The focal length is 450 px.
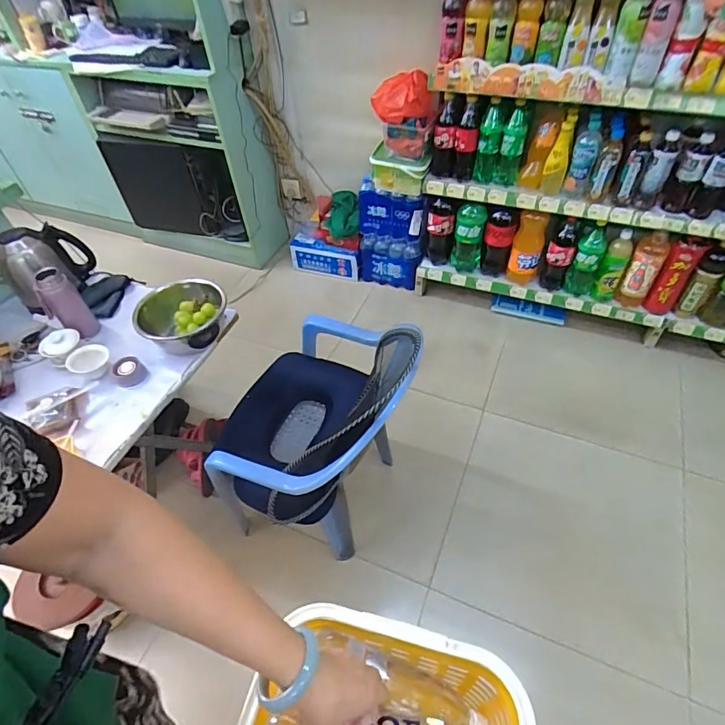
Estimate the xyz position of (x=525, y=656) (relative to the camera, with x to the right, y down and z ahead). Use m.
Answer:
(0.391, 0.706, 1.076)

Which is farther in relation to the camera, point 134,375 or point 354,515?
point 354,515

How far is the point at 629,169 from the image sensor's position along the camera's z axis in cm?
127.6

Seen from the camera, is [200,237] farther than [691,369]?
Yes

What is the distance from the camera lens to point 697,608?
1131mm

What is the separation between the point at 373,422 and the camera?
76.6 centimetres

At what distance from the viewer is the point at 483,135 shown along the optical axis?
53.34 inches

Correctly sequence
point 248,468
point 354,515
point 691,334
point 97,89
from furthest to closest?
1. point 97,89
2. point 691,334
3. point 354,515
4. point 248,468

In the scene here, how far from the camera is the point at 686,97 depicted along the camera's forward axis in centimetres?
109.2

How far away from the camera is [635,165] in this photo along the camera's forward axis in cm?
126.9

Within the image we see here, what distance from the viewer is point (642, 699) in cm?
95.9

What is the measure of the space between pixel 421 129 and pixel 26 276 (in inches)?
45.71

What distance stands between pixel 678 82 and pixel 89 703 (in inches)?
64.23

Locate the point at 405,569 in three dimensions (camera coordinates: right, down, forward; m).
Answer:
(0.116, 0.559, 1.212)

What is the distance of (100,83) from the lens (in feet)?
5.678

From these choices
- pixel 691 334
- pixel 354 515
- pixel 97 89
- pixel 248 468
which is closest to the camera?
pixel 248 468

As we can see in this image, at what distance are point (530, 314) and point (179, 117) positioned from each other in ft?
4.974

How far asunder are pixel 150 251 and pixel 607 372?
212.2 centimetres

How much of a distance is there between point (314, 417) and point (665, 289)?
123.2 centimetres

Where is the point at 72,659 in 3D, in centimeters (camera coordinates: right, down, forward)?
(-18.4, 18.8, 28.5)

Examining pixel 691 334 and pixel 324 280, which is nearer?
pixel 691 334

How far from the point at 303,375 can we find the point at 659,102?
1145 millimetres

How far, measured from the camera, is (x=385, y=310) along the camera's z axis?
1932mm
